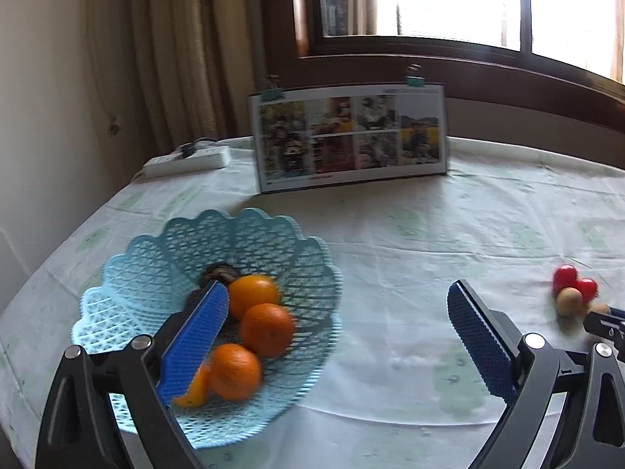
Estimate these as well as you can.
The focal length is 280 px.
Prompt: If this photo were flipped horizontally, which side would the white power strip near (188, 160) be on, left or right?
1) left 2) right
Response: 2) right

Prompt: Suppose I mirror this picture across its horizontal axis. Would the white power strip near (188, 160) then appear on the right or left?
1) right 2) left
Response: 2) left

